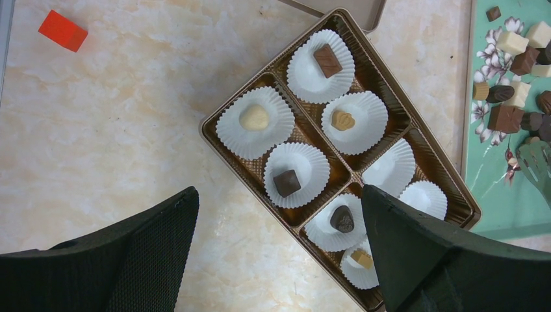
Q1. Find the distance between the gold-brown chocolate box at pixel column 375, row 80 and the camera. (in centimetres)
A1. 32.8 centimetres

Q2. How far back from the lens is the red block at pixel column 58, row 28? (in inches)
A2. 10.5 inches

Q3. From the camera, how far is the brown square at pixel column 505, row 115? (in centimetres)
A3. 39.0 centimetres

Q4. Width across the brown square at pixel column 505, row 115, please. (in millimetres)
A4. 44 millimetres

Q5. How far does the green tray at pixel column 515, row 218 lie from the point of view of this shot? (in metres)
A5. 0.440 metres

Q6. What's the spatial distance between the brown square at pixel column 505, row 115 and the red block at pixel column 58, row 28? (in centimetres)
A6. 54.9 centimetres

